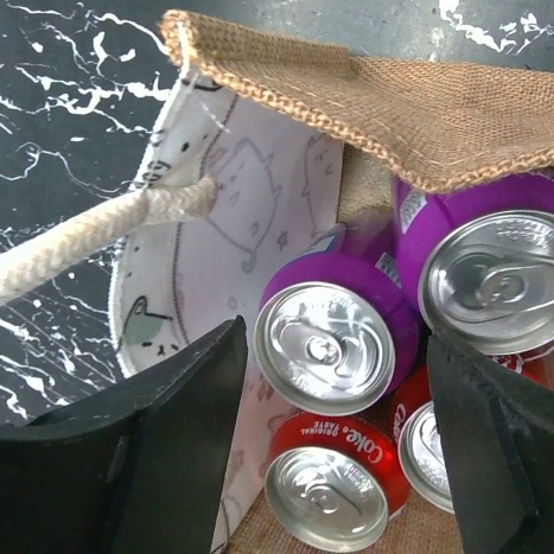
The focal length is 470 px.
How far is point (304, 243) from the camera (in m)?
0.244
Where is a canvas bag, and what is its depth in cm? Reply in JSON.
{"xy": [178, 240], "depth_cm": 15.5}
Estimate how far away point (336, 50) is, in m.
0.206
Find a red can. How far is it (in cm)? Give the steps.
Pixel: (337, 485)
Edges: (274, 435), (387, 522)
Size in the image = √((387 - 274)² + (522 - 435)²) = 143 px
Actual size ≈ 5.9 cm
Distance from the camera = focal length × actual size / size in the image = 470 × 5.9 / 143 = 19.4 cm
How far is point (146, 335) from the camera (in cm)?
15.5
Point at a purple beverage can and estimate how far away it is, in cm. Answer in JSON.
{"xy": [497, 262], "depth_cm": 14.1}
